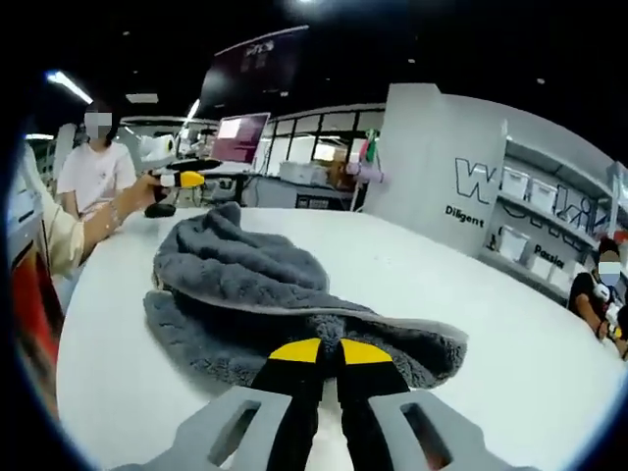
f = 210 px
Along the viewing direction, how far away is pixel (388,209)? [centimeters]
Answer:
I'd estimate 275.2 centimeters.
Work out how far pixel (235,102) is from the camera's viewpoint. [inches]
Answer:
I'd estimate 26.0 inches.
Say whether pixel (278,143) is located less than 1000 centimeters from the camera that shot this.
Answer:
yes
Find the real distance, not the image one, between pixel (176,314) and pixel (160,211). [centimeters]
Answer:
Best guess: 46.7 centimeters.
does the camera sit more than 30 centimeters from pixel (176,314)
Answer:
no
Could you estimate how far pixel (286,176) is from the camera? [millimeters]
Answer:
I'd say 2542 millimeters.
